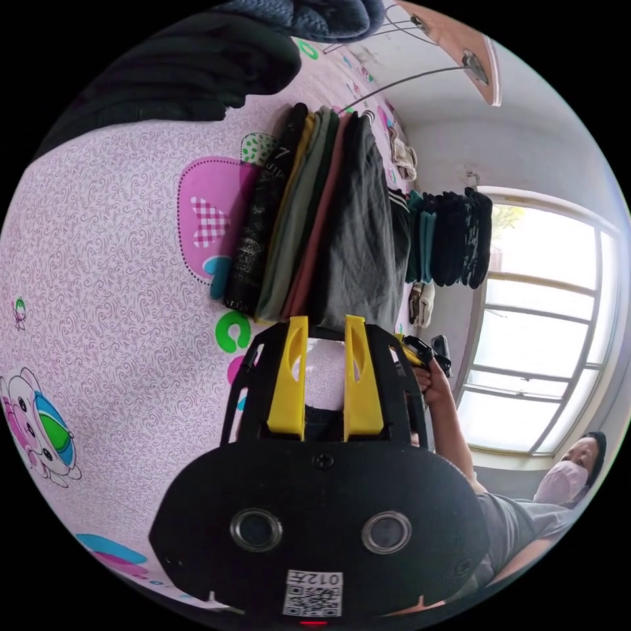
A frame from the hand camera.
lens-to-point (x=309, y=290) distance:
19.5 cm.
point (x=206, y=208) z-depth:
14.4 cm.
point (x=206, y=208) → point (x=309, y=290) length:
13.9 cm.
point (x=358, y=239) z-depth:
20.7 cm.
Distance (point (x=284, y=249), point (x=358, y=239)):
9.0 cm.
